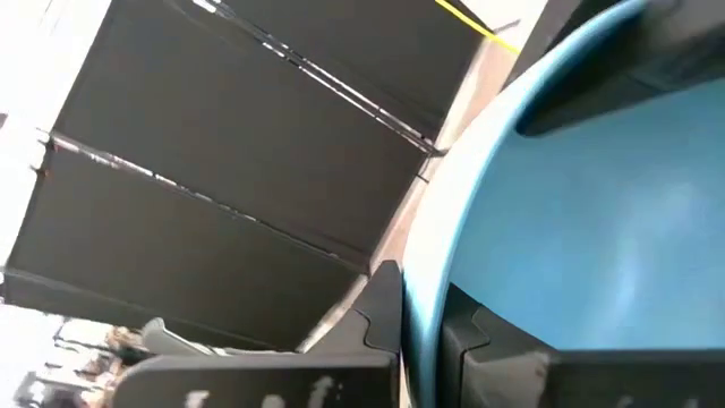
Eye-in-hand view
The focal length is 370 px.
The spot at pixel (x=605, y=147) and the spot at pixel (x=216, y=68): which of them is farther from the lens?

The spot at pixel (x=216, y=68)

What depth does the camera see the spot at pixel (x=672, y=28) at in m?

0.08 m

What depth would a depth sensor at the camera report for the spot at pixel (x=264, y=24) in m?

2.17 m

